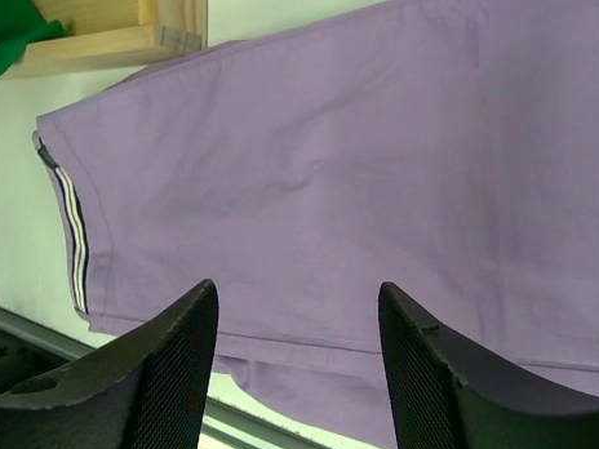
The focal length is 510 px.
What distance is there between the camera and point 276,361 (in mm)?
341

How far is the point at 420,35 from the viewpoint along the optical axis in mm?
261

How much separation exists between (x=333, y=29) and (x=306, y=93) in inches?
1.59

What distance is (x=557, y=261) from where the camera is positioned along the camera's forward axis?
248 millimetres

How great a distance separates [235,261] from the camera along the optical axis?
356 mm

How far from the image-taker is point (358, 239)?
29.9 centimetres

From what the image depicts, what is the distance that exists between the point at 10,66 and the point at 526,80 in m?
0.417

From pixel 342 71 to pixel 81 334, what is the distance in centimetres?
40.5

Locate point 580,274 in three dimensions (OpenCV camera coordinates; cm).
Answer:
(13.7, 2.4, 24.3)

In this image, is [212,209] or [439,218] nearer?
[439,218]

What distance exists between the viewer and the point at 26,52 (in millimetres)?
424

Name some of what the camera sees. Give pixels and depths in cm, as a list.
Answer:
- fabric [407,149]: 27.7 cm

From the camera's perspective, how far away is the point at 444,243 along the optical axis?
0.273m

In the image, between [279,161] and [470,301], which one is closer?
[470,301]

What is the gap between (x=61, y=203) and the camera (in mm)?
468

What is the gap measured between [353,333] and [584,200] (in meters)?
0.147

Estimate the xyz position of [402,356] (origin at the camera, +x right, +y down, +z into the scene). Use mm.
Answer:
(23, 29, 111)

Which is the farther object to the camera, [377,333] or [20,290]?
[20,290]
